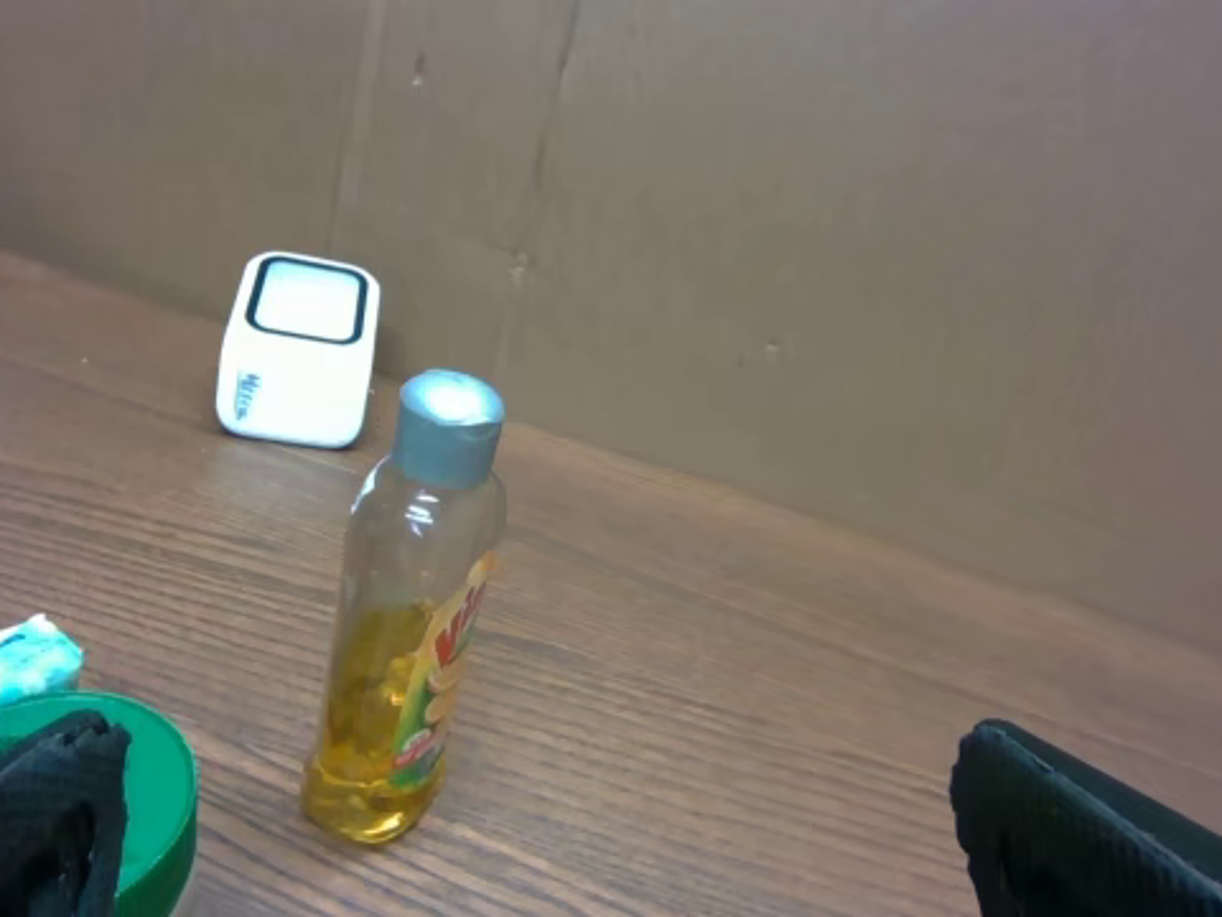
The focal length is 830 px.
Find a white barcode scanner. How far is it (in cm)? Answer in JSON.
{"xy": [299, 340], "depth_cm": 51.2}
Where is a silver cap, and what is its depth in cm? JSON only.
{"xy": [451, 408], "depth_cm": 23.4}
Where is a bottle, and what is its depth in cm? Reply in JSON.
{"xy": [428, 508], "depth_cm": 23.9}
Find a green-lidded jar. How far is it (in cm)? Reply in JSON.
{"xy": [164, 778], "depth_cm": 19.4}
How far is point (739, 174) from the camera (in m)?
0.555
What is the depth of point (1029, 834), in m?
0.081
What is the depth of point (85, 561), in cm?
37.8
